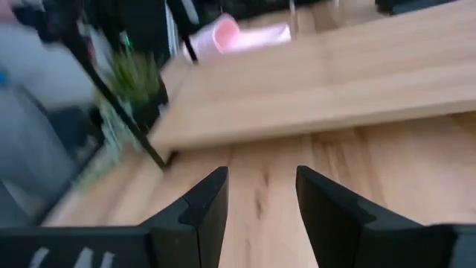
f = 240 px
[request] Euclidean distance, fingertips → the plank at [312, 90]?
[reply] 17.6 cm
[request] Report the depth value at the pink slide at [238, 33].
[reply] 49.6 cm
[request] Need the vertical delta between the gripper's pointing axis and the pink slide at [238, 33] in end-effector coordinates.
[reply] Up by 7.5 cm
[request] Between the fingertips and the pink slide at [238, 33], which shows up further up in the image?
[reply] The pink slide at [238, 33]
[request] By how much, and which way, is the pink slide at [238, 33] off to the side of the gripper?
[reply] Left by 2.0 cm
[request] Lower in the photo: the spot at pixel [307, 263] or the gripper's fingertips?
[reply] The spot at pixel [307, 263]
